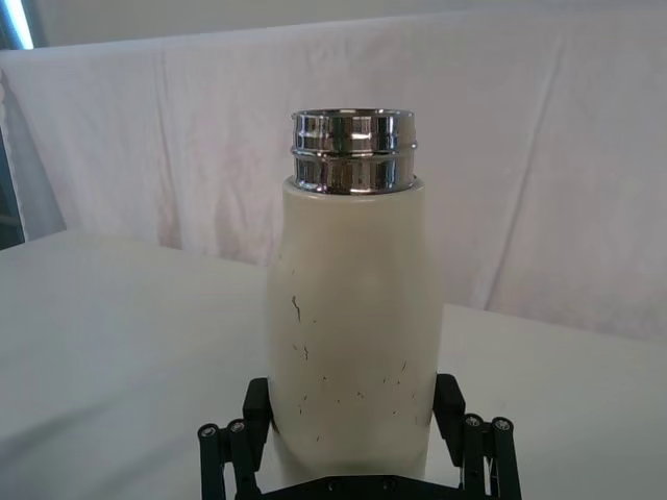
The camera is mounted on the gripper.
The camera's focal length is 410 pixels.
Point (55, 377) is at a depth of thirty-six centimetres.
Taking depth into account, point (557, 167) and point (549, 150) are two centimetres apart.
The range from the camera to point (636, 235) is forty-two centimetres.
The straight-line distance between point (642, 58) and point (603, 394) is thirty centimetres.
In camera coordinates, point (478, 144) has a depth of forty-five centimetres.
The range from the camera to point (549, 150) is forty-two centimetres.
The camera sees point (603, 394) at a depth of thirty-three centimetres.
